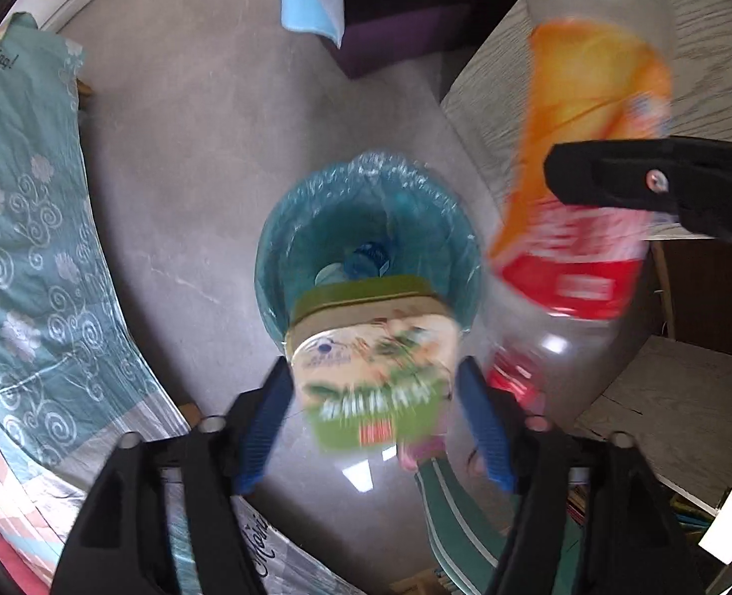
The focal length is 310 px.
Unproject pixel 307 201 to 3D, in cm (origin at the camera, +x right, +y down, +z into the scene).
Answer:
(-6.0, -9.7, 30.0)

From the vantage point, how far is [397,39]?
0.397 metres

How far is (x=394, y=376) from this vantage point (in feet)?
0.304

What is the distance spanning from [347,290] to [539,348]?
0.659 m

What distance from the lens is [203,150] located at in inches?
19.59

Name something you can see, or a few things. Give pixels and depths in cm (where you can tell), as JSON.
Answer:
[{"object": "bottle", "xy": [581, 258], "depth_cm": 7.1}, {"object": "green flower-printed tin", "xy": [374, 373], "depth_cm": 9.0}, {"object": "teal patterned sheet", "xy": [35, 254]}, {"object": "blue liner", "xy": [285, 218], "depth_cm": 29.3}]

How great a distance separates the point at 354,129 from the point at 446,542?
68.8 cm

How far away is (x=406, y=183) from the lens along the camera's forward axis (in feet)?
0.989

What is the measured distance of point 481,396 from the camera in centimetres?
8.6

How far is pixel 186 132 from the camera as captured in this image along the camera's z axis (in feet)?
1.597

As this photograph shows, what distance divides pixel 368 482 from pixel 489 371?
0.368 m

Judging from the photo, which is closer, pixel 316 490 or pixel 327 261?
pixel 327 261

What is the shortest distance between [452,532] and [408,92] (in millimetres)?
758

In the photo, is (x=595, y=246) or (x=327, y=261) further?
(x=327, y=261)

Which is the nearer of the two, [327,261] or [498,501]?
[327,261]

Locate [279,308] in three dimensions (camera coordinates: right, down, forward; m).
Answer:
(-0.090, 0.011, 0.310)

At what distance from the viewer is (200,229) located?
20.28 inches

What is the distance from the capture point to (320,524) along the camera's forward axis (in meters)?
0.608
